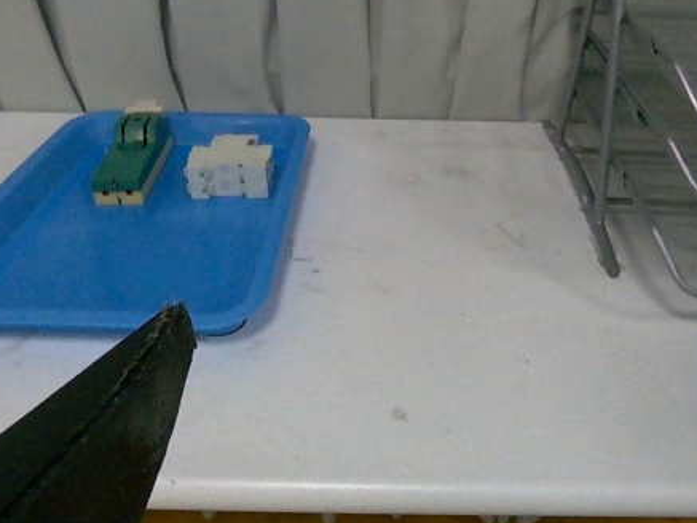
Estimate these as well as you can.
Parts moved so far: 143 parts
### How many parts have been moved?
143 parts

### Quick one: is the block at <134, 157> under 20 millimeters wide? Answer yes or no.
No

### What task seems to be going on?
A gripper seems to be handling small electrical-looking parts, perhaps moving them between the tray and the rack.

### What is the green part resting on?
The green part is in the blue tray, next to a white part.

### Looking at the picture, what's the actual width of the component at <228, 171>?
80 millimeters

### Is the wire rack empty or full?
Empty

